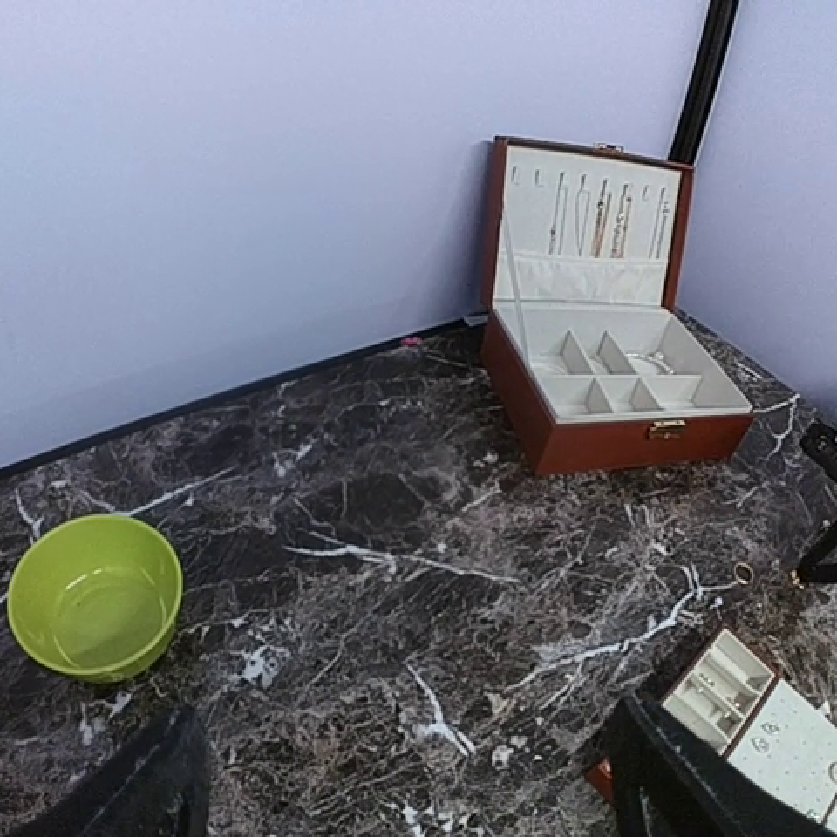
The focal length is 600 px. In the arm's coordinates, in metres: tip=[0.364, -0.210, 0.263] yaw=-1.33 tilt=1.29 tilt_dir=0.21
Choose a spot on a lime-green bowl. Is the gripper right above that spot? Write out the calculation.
Lime-green bowl: pixel (95, 592)
Spot straight below the gripper: below the picture
Error right in the picture ≈ -0.180 m
Error up in the picture ≈ 0.160 m
Picture right, in the arm's axes = (cos(yaw), sin(yaw)) = (cos(-1.33), sin(-1.33)) = (0.238, -0.971)
Picture up, in the arm's axes = (-sin(yaw), cos(yaw)) = (0.971, 0.238)
Move = error right × picture right + error up × picture up = -0.180 × (0.238, -0.971) + 0.160 × (0.971, 0.238) = (0.113, 0.213) m
New position = tip + move = (0.364, -0.210) + (0.113, 0.213) = (0.477, 0.003) m
Distance to move = √(0.113² + 0.213²) = 0.241 m
Lined up (within 0.02 m)? 0.241 ≥ 0.02, so no
